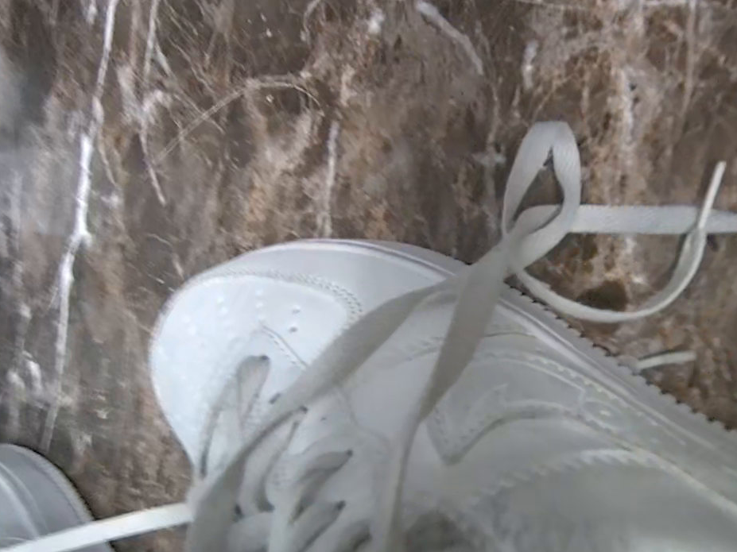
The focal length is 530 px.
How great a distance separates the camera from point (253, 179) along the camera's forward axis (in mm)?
272

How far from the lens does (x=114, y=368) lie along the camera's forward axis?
13.46 inches

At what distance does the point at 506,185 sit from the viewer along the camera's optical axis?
184mm

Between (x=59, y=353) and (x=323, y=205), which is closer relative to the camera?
(x=323, y=205)

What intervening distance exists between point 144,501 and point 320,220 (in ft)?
0.60

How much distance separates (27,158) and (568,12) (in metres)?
0.37

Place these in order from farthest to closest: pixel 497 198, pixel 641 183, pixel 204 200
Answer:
pixel 204 200 > pixel 497 198 > pixel 641 183

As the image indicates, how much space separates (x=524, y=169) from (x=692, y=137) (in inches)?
2.17

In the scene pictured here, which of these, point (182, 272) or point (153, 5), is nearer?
point (182, 272)

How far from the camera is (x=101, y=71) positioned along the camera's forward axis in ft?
1.19

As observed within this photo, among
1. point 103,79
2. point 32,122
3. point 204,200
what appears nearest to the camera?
point 204,200

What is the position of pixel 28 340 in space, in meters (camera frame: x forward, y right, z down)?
(0.410, -0.212, 0.042)

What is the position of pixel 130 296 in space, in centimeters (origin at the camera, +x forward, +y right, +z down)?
(33.3, -12.3, 1.3)

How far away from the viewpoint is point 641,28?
0.16 metres

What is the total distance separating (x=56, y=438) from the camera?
38.1 cm

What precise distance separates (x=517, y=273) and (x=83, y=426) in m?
0.29

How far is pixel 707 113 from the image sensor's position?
14.1 cm

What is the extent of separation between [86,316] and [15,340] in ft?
0.29

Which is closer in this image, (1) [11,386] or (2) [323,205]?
(2) [323,205]

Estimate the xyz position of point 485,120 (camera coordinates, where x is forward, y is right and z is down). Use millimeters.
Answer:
(191, 43, -52)

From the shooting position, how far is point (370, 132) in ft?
0.74

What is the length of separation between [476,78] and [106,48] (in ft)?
0.83

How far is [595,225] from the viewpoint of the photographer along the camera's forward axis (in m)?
0.16
